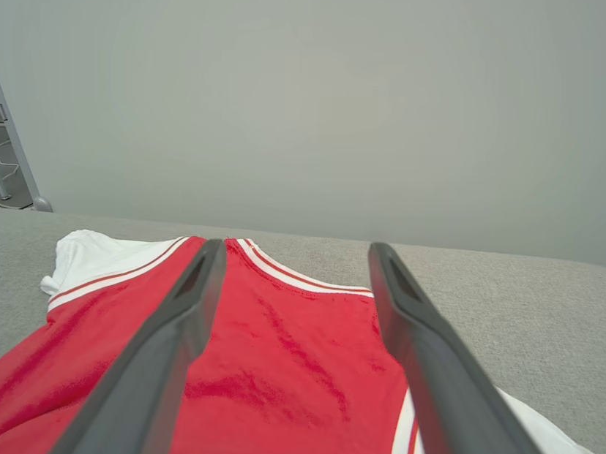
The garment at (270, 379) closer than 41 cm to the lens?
yes
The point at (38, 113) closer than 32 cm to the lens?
no
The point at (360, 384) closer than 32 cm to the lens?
yes
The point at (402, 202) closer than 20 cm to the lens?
no
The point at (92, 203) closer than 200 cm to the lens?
yes
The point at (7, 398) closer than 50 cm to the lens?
yes
